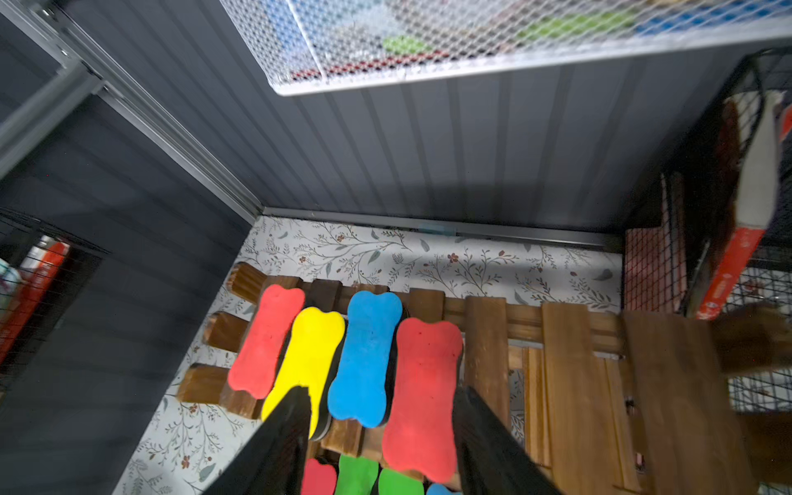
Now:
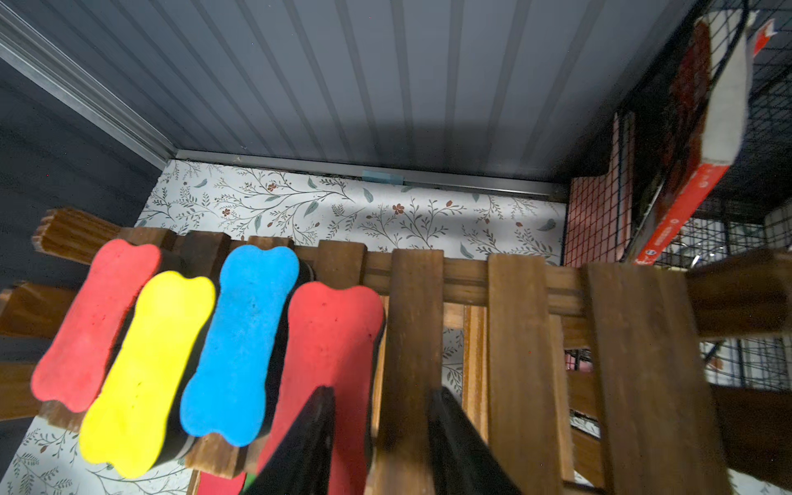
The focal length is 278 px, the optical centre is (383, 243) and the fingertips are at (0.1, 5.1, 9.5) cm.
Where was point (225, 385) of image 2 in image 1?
[357, 386]
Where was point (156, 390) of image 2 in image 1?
[310, 387]
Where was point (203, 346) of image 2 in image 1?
[340, 359]
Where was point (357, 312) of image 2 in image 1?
[444, 339]
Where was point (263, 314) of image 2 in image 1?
[379, 339]
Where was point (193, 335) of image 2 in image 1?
[332, 351]
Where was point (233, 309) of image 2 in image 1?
[358, 335]
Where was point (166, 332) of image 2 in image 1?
[314, 348]
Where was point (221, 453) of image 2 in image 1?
[347, 439]
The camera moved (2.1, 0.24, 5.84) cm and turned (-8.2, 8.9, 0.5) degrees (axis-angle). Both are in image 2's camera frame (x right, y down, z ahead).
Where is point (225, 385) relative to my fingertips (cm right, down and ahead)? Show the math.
In image 1: (357, 386)
Lens distortion: small
Corrected for the turn = (357, 386) rotated by (8.2, -8.9, -0.5) degrees = (316, 342)
Shift in x = 316 - 225 = 91 px
Pixels from centre = 316 - 383 = -67 px
Depth = (focal length * move right - pixels from centre * move ahead) / shift = (278 * 2.1 - (-67) * 5.84) / 91 = (583.8 - (-391.28)) / 91 = 975.08 / 91 = 10.7 cm
Right of the camera: about -6.1 cm
Down from the camera: about 5.1 cm
Offset = (right, down, depth) - fingertips = (-6.1, 5.1, 10.7) - (0.1, 5.1, 9.5) = (-6.2, 0.0, 1.2) cm
Between the fingers? no
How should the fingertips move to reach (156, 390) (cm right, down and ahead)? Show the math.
In image 1: (310, 387)
Lens distortion: small
Corrected for the turn = (310, 387) rotated by (8.2, -8.9, -0.5) degrees = (269, 346)
Shift in x = 269 - 156 = 113 px
Pixels from centre = 269 - 383 = -114 px
Depth = (focal length * move right - pixels from centre * move ahead) / shift = (278 * 2.1 - (-114) * 5.84) / 113 = (583.8 - (-665.76)) / 113 = 1249.56 / 113 = 11.1 cm
Right of the camera: about -9.1 cm
Down from the camera: about 5.5 cm
Offset = (right, down, depth) - fingertips = (-9.1, 5.5, 11.1) - (0.1, 5.1, 9.5) = (-9.2, 0.4, 1.6) cm
Between the fingers? no
